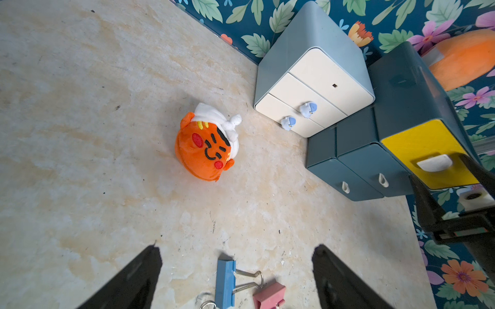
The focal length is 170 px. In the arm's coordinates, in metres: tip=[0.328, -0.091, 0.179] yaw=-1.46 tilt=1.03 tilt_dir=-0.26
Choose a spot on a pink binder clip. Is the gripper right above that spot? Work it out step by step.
Pink binder clip: pixel (269, 299)
Spot straight below the gripper: (173, 249)
Gap right in the picture: about 0.143 m
Gap up in the picture: about -0.064 m
Picture right, in the arm's axes = (cos(yaw), sin(yaw)) = (cos(-1.46), sin(-1.46)) = (0.111, -0.994)
Picture up, in the arm's axes = (-sin(yaw), cos(yaw)) = (0.994, 0.111)
Move = gap right * picture right + gap up * picture up = 0.143 * (0.111, -0.994) + (-0.064) * (0.994, 0.111) = (-0.048, -0.149) m
Goal = tip + move = (0.328, -0.091) + (-0.048, -0.149) = (0.280, -0.240) m
Distance to move = sqrt((-0.048)^2 + (-0.149)^2) = 0.157 m
Lined up (within 0.02 m)? 0.157 >= 0.02, so no
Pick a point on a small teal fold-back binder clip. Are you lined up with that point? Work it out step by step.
Small teal fold-back binder clip: pixel (225, 289)
Spot straight below the gripper: (173, 249)
Gap right in the picture: about 0.072 m
Gap up in the picture: about -0.045 m
Picture right, in the arm's axes = (cos(yaw), sin(yaw)) = (cos(-1.46), sin(-1.46)) = (0.111, -0.994)
Picture up, in the arm's axes = (-sin(yaw), cos(yaw)) = (0.994, 0.111)
Move = gap right * picture right + gap up * picture up = 0.072 * (0.111, -0.994) + (-0.045) * (0.994, 0.111) = (-0.037, -0.077) m
Goal = tip + move = (0.328, -0.091) + (-0.037, -0.077) = (0.291, -0.168) m
Distance to move = sqrt((-0.037)^2 + (-0.077)^2) = 0.085 m
Lined up (within 0.02 m)? 0.085 >= 0.02, so no
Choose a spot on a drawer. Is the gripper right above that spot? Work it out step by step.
Drawer: pixel (291, 91)
Spot straight below the gripper: (173, 249)
Gap right in the picture: about 0.157 m
Gap up in the picture: about 0.252 m
Picture right, in the arm's axes = (cos(yaw), sin(yaw)) = (cos(-1.46), sin(-1.46)) = (0.111, -0.994)
Picture up, in the arm's axes = (-sin(yaw), cos(yaw)) = (0.994, 0.111)
Move = gap right * picture right + gap up * picture up = 0.157 * (0.111, -0.994) + 0.252 * (0.994, 0.111) = (0.268, -0.128) m
Goal = tip + move = (0.328, -0.091) + (0.268, -0.128) = (0.596, -0.219) m
Distance to move = sqrt(0.268^2 + (-0.128)^2) = 0.297 m
Lined up (within 0.02 m)? 0.297 >= 0.02, so no
